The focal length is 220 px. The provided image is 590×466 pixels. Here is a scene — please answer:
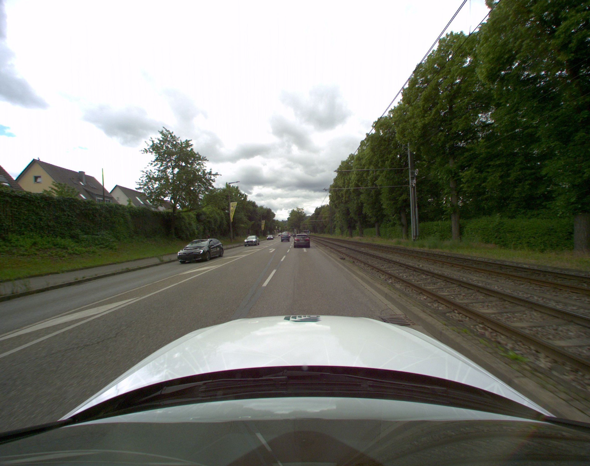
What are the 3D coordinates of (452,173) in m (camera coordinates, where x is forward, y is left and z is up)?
(17.12, -11.89, 4.50)

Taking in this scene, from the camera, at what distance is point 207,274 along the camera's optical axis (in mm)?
8568

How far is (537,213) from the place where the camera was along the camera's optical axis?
1321cm

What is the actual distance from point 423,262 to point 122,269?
1483 centimetres

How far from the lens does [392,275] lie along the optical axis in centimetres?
777

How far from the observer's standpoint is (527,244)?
12.3 m

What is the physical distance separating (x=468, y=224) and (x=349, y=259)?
11.4 m

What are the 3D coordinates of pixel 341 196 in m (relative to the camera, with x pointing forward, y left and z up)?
(46.83, -8.93, 7.32)

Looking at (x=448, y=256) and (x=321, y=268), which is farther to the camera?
(x=448, y=256)

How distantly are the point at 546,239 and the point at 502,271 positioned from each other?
709 centimetres

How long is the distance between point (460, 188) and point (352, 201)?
24727 millimetres

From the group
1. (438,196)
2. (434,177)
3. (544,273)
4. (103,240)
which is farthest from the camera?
(438,196)

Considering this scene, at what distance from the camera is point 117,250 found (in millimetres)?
16137

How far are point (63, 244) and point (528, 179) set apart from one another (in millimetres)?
28402

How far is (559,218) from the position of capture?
11.8 meters

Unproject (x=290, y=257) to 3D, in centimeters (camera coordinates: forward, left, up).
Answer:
(1431, 56, -163)

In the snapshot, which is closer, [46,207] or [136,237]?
[46,207]

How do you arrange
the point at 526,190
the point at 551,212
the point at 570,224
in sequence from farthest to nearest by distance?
the point at 526,190, the point at 551,212, the point at 570,224

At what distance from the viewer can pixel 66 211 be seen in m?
14.5

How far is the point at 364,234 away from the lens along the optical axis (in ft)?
133

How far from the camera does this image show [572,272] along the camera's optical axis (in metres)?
7.28

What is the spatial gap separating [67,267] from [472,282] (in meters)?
17.2
